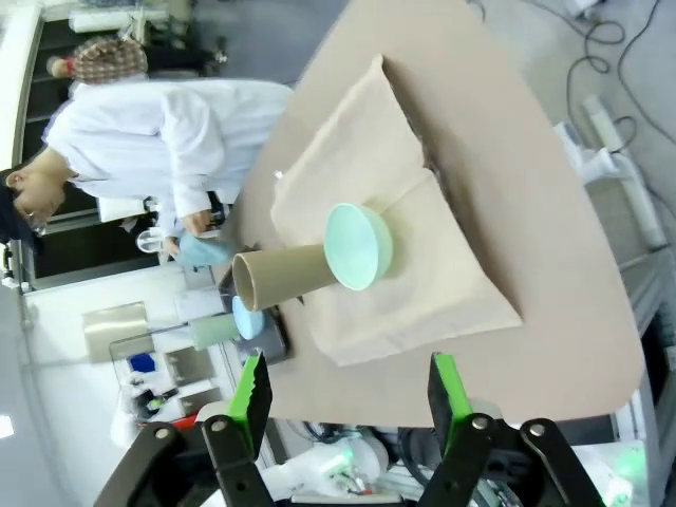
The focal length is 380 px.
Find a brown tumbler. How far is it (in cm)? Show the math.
Pixel: (270, 277)
Edges: (273, 251), (290, 298)
Size in pixels = √((290 - 273)² + (298 - 251)²) = 50 px
True size ≈ 7.4 cm
Distance = focal length × true size / size in pixels = 380 × 7.4 / 50 = 56.2 cm
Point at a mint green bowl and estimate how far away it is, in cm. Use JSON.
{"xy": [357, 237], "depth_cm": 51.4}
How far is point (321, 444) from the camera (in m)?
1.100
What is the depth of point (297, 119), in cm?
65.0
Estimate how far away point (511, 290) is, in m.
0.372
